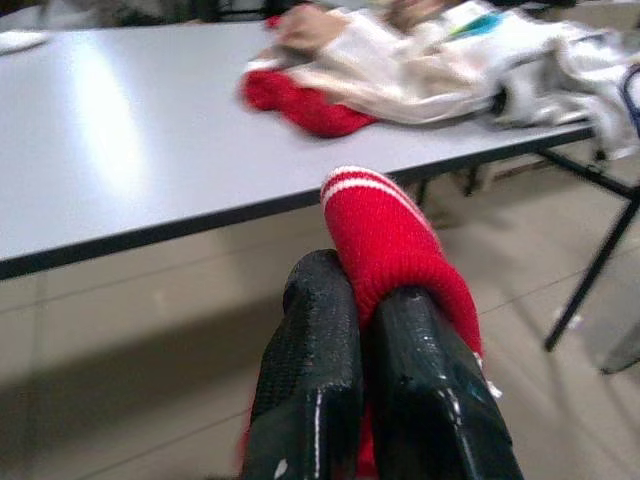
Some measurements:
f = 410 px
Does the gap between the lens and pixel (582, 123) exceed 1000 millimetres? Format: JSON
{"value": false}

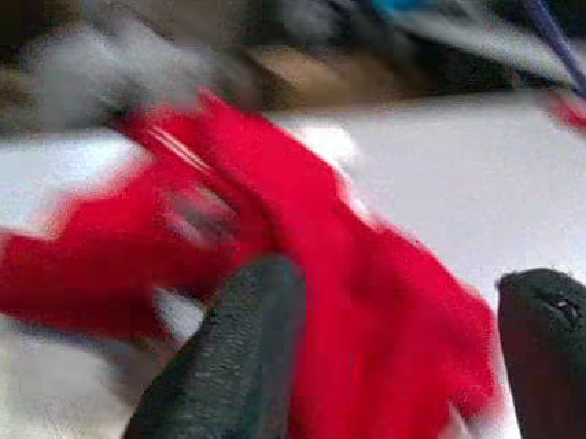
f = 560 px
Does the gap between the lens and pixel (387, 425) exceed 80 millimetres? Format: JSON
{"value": true}

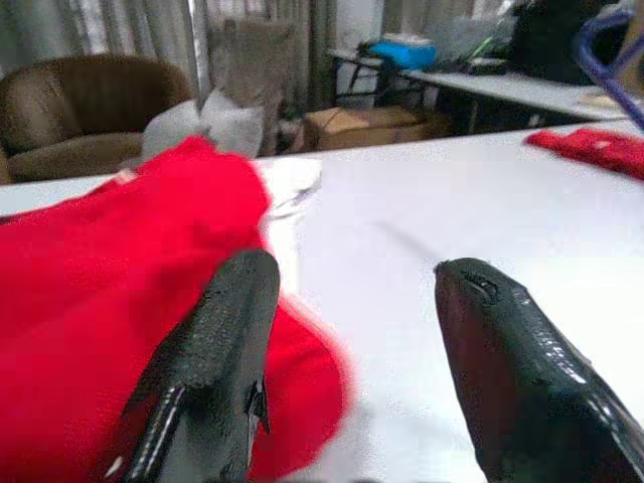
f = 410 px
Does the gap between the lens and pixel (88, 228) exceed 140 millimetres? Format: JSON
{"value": true}

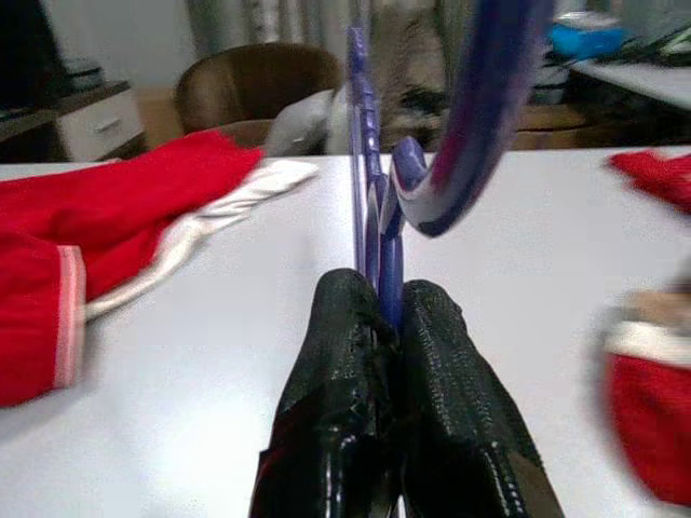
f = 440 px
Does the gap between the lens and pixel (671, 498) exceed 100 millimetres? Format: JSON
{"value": true}

